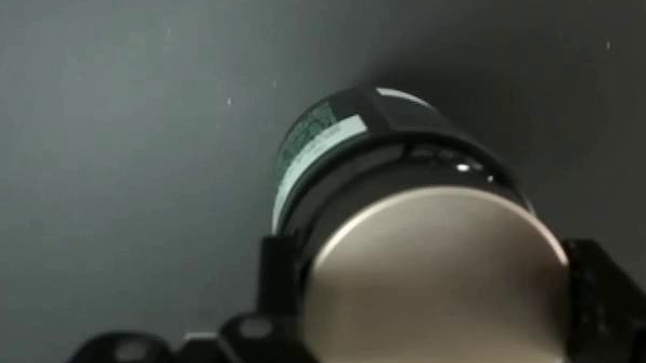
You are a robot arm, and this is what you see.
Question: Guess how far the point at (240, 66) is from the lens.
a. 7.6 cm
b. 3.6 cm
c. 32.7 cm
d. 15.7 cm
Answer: c.

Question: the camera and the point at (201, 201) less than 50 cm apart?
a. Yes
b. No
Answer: a.

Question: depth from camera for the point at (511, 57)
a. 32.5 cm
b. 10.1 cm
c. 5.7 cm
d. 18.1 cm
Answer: a.

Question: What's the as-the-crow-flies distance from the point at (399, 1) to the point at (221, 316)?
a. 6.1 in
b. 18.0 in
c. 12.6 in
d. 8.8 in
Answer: a.

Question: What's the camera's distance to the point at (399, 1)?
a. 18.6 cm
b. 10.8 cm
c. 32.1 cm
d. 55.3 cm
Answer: c.

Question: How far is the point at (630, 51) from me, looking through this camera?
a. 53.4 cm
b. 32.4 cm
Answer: b.

